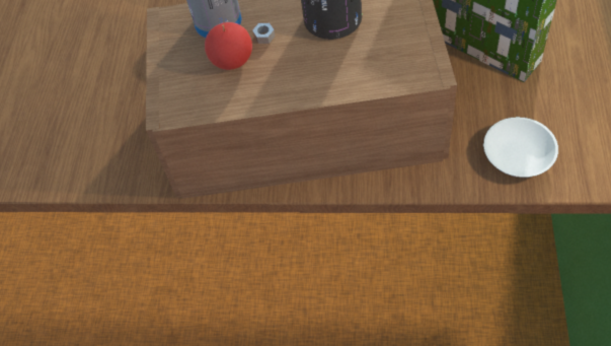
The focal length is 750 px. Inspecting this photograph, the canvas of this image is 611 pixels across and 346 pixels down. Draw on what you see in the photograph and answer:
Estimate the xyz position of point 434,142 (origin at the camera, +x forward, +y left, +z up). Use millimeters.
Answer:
(1062, -182, 43)

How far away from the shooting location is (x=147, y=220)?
2169 mm

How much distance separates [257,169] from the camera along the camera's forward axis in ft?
3.513

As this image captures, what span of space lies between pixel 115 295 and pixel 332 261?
604 mm

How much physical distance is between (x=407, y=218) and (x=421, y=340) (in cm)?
35.1

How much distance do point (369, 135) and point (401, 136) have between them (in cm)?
4.7

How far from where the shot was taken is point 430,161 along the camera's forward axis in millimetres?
1103

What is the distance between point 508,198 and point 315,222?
1.088 m

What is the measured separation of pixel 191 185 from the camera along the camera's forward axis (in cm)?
108.5

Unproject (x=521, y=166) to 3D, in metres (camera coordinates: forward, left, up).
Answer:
(1.084, -0.311, 0.009)

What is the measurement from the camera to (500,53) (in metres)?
1.156

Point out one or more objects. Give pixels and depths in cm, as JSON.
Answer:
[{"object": "nut", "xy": [261, 29], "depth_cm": 104.0}]

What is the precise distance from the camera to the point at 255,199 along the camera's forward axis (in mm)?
1101

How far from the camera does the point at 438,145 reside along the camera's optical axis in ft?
3.509

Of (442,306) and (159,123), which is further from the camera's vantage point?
(442,306)

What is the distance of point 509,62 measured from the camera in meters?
1.157
